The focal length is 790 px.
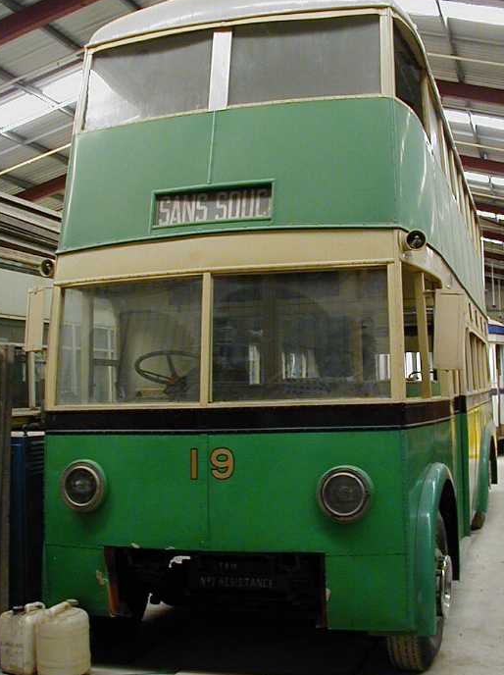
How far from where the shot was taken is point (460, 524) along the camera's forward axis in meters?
5.89

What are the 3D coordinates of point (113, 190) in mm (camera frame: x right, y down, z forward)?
(-825, -872, 4707)

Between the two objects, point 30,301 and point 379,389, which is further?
point 30,301

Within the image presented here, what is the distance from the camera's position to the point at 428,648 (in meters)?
4.37

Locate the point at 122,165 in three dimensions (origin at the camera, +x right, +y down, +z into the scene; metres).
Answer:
(-0.78, -1.03, 4.74)

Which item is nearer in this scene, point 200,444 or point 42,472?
point 200,444

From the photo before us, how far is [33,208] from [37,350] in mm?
4920

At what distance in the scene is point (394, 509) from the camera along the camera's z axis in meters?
3.98

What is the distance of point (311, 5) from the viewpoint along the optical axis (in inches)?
185

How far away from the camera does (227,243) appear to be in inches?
172

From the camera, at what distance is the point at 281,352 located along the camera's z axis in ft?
14.0

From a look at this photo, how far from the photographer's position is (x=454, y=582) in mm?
6708

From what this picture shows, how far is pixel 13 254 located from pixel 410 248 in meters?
5.46

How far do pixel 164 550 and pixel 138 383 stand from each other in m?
0.93

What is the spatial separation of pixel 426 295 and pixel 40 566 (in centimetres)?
290

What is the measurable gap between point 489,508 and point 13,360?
24.8 feet

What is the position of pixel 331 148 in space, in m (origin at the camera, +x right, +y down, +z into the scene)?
(0.45, -1.05, 4.39)

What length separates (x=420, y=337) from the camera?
479 centimetres

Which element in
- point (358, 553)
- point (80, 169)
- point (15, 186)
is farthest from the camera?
point (15, 186)

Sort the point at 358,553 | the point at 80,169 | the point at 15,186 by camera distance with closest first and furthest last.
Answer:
the point at 358,553 → the point at 80,169 → the point at 15,186

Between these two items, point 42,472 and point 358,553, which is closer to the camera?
point 358,553

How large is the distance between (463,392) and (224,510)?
3160mm

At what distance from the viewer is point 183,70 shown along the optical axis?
484cm
